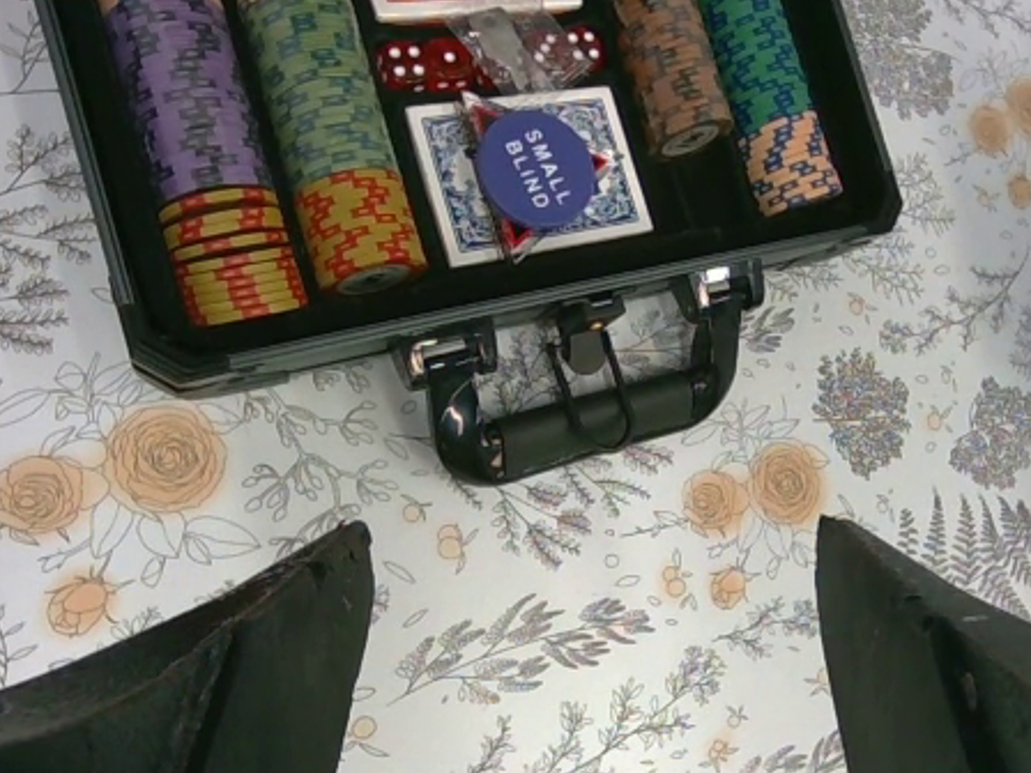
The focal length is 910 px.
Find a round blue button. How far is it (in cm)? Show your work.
Pixel: (535, 164)
Endpoints: (490, 125), (578, 213)
Apparent span = sqrt((578 - 490)^2 + (213 - 125)^2) = 124 px
Real span: about 4.7 cm
Depth = focal length * real span / apparent span = 910 * 4.7 / 124 = 34.5 cm
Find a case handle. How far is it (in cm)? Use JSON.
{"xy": [484, 452], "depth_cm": 34.2}
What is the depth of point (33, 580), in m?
0.297
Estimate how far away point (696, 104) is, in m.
0.373
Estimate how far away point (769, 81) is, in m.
0.392
